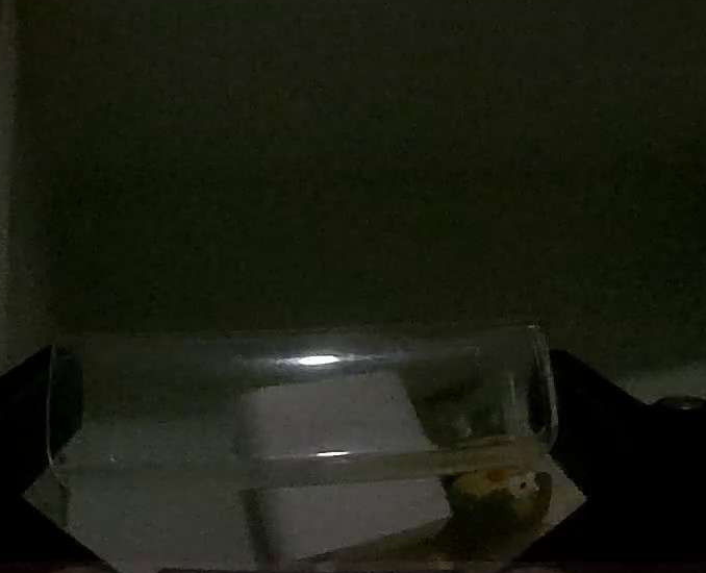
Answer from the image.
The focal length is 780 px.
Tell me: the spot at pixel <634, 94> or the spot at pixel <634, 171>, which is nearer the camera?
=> the spot at pixel <634, 94>
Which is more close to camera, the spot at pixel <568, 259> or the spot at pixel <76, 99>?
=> the spot at pixel <76, 99>
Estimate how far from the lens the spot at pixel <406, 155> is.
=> 0.276 m
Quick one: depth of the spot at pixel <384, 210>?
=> 0.288 m
